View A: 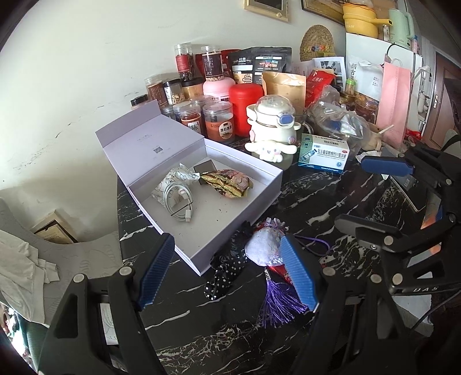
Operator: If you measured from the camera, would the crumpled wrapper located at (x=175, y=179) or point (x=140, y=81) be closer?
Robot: The crumpled wrapper located at (x=175, y=179) is nearer.
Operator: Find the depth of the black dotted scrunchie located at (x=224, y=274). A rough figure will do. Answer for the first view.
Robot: Around 0.23 m.
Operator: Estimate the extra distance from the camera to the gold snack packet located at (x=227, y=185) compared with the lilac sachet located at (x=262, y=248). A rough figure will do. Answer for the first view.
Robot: The gold snack packet located at (x=227, y=185) is farther by 0.10 m.
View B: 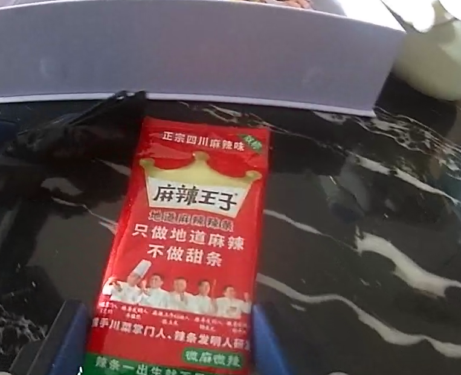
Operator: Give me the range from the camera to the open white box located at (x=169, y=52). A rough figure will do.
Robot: It's about 0.17 m away.
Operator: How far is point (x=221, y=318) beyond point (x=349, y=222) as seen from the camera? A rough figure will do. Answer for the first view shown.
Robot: My estimate is 0.09 m.
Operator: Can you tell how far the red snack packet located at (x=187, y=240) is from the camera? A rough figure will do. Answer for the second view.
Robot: I'd say 0.13 m.
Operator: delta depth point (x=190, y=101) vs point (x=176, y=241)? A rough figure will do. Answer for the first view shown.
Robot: About 0.22 m further away.
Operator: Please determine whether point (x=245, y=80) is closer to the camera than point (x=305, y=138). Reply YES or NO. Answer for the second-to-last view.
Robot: NO.
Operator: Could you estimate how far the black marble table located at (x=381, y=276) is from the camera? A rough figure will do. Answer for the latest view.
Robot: I'd estimate 0.15 m.
